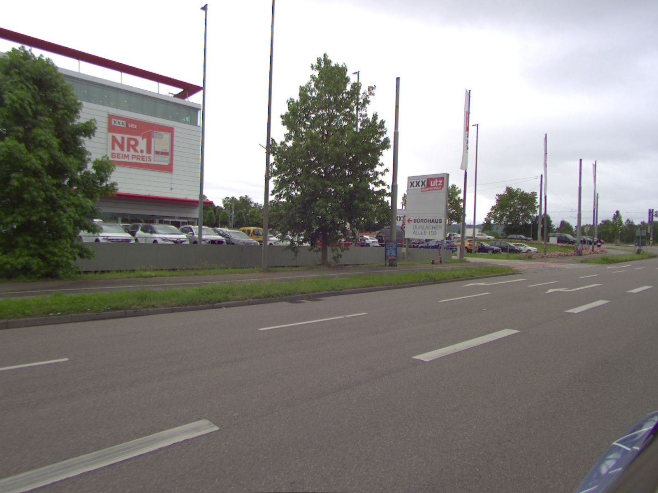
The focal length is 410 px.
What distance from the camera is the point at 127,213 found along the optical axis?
224ft

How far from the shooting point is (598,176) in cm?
5030

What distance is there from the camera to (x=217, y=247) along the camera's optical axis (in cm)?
2249

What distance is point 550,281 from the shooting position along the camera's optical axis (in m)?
16.9

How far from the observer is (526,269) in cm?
2365

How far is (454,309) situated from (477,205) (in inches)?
1476

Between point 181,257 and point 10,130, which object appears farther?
point 181,257

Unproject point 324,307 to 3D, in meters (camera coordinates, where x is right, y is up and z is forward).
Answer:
(-0.13, -1.42, 9.90)

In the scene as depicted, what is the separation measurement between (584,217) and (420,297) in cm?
4068

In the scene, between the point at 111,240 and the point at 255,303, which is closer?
the point at 255,303

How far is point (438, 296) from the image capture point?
39.7 feet

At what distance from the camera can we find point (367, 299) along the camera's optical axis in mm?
11455

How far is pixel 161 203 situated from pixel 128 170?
312 inches

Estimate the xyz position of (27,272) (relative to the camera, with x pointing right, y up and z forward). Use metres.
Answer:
(-8.91, -0.74, 11.43)

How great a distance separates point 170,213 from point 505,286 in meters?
68.8

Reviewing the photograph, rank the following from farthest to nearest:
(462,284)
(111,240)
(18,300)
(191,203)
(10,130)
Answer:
(191,203)
(111,240)
(462,284)
(10,130)
(18,300)

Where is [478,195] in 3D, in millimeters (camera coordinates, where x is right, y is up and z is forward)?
(15718, 5226, 44508)

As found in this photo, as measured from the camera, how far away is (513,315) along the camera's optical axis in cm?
891

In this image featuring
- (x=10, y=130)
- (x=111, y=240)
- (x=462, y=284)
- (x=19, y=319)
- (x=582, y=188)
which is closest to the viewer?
(x=19, y=319)

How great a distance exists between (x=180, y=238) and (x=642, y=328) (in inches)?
774

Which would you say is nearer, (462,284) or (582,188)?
(462,284)

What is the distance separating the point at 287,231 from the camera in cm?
1962

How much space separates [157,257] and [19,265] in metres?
9.41
